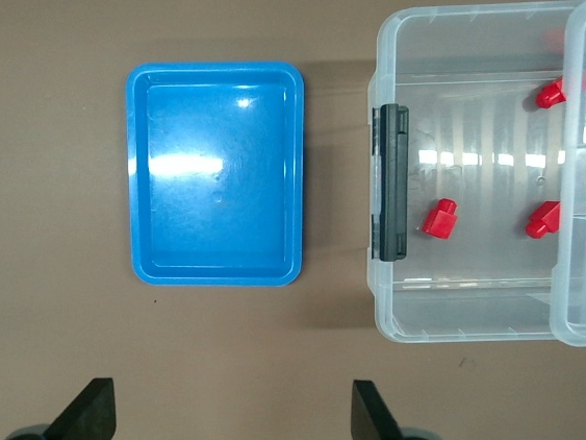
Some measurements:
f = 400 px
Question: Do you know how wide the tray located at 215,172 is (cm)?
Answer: 26.2 centimetres

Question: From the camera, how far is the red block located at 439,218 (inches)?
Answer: 23.5 inches

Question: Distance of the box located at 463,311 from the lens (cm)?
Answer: 59.6 centimetres

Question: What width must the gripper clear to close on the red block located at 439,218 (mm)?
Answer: 42 millimetres

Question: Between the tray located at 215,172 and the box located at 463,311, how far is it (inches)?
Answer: 16.9 inches

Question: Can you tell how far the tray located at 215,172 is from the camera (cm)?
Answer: 63.2 centimetres

